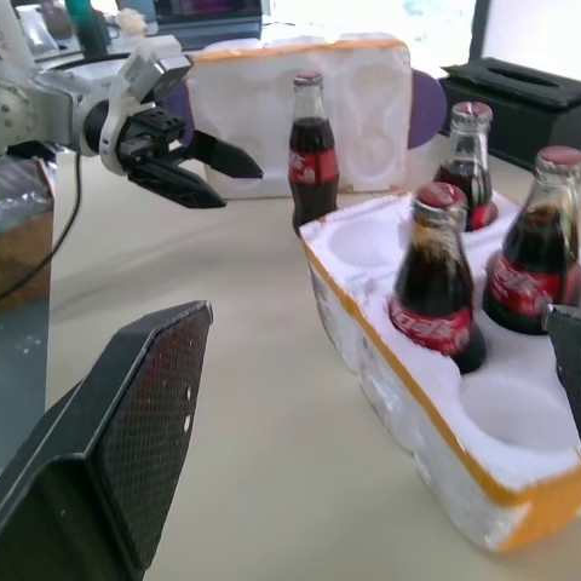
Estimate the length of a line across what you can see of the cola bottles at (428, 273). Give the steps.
Physical span ≈ 9.3 cm
Opposite edges: (417, 193), (439, 351)
Span in the image = √((439 - 417)² + (351 - 193)²) = 160 px
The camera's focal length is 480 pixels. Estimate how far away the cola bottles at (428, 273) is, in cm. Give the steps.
Distance = focal length × physical span / span in the image = 480 × 9.3 / 160 = 27.9 cm
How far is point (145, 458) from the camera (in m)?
0.068
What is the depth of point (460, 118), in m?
0.350
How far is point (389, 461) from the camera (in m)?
0.335
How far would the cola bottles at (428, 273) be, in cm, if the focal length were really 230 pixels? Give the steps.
Distance = focal length × physical span / span in the image = 230 × 9.3 / 160 = 13.4 cm
